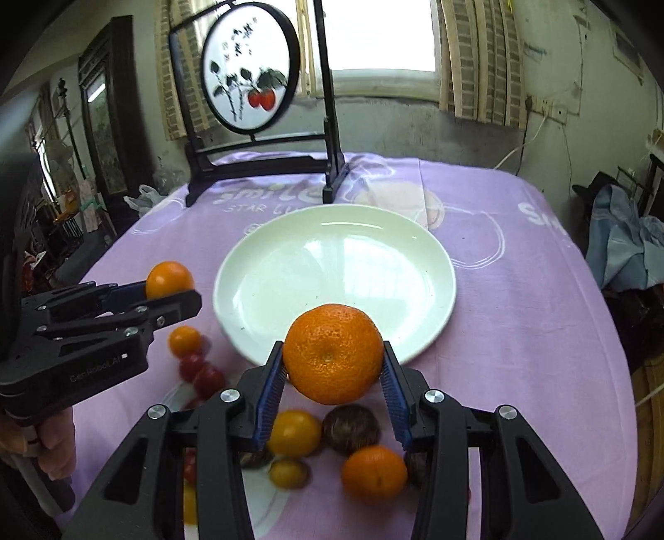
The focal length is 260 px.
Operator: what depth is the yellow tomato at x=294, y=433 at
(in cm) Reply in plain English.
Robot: Seen from the camera, the yellow tomato at x=294, y=433 lies at a depth of 15.0 cm.
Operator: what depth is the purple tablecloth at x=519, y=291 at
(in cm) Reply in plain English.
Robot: Seen from the camera, the purple tablecloth at x=519, y=291 lies at a depth of 24.2 cm.
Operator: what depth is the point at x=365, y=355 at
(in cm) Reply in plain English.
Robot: Seen from the camera, the point at x=365, y=355 lies at a depth of 9.8 cm.
